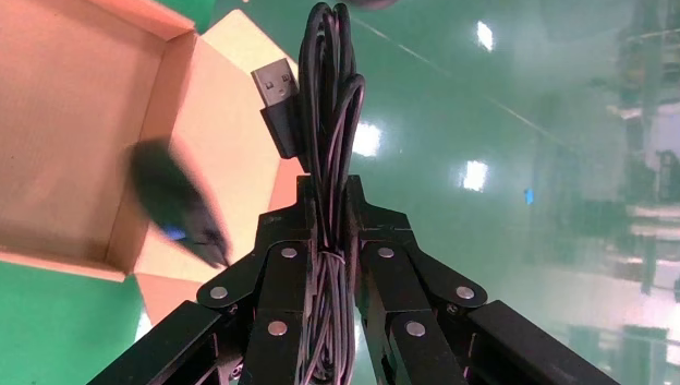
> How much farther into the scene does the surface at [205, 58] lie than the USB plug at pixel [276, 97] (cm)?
27.5 cm, approximately.
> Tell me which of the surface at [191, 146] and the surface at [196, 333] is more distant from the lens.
The surface at [191, 146] is further.
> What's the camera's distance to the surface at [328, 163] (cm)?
Around 14.2 cm.
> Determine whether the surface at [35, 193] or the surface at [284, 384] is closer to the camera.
The closer one is the surface at [284, 384].
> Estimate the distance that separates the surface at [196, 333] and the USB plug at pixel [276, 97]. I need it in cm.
I get 8.2 cm.
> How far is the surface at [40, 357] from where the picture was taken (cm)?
Depth: 36.9 cm.
